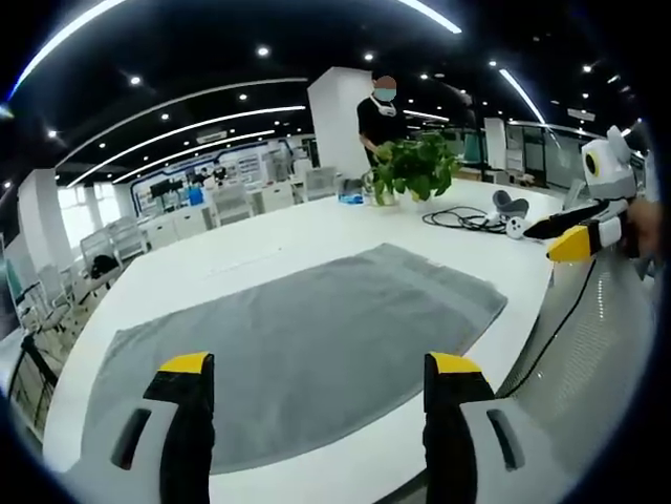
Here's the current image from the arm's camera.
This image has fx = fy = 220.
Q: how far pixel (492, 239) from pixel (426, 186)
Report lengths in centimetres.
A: about 30.6 cm
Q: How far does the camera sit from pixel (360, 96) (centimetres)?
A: about 291.5 cm
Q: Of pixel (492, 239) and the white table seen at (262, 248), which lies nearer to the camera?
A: pixel (492, 239)
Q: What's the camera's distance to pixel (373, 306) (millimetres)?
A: about 346 mm
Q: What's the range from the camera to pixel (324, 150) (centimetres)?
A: about 355.5 cm
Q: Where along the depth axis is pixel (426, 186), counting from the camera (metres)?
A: about 0.700 m
